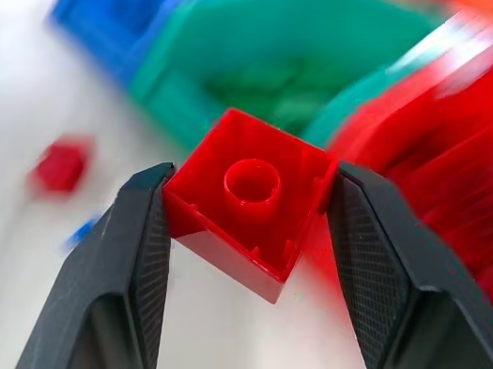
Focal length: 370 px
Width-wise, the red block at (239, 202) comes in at 1.3 inches.
